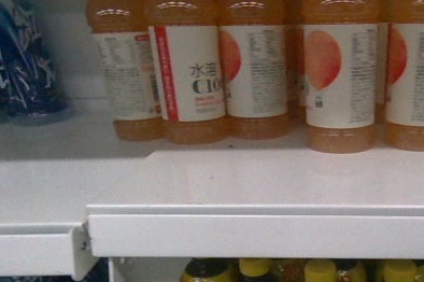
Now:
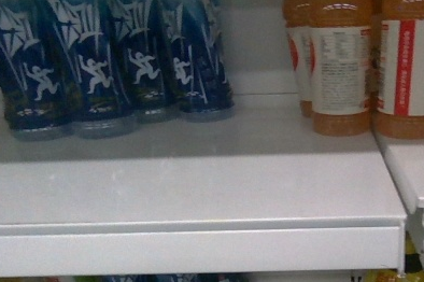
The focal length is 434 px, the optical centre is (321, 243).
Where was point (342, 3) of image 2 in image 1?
[115, 9]
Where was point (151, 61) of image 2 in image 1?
out of view
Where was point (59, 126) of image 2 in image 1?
out of view
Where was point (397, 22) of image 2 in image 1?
[153, 28]
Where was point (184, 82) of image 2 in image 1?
[2, 86]
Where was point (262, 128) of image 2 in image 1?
[75, 132]
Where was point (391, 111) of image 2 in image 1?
[166, 116]
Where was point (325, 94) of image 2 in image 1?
[113, 99]
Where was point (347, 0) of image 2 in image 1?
[120, 6]
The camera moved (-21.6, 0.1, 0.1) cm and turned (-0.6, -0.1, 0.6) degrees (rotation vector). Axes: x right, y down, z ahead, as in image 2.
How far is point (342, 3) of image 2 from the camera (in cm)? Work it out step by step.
Same point in image 1: (115, 9)
Lens distortion: small
Corrected for the turn = (115, 9) rotated by (0.6, 0.1, -0.6) degrees = (112, 5)
Parallax in x = 112 - 342 = -230 px
Pixels from centre = 112 - 321 = -209 px
Depth = (focal length * move right - pixels from centre * move ahead) / parallax = (434 * (-21.6) - (-209) * 0.1) / (-230) = (-9374.4 - (-20.9)) / (-230) = -9353.5 / (-230) = 40.7 cm
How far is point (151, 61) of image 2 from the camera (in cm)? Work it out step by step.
Same point in image 1: out of view, so can't triangulate
Estimated depth ≈ 49.9 cm
